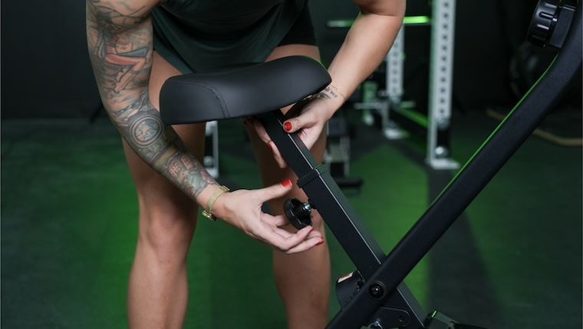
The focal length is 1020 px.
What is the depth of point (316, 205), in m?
1.558
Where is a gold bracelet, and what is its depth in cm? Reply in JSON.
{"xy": [212, 201], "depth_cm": 163.1}
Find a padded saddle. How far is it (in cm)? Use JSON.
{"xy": [241, 90], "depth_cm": 145.9}
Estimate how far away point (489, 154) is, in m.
1.500
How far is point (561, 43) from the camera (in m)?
1.461
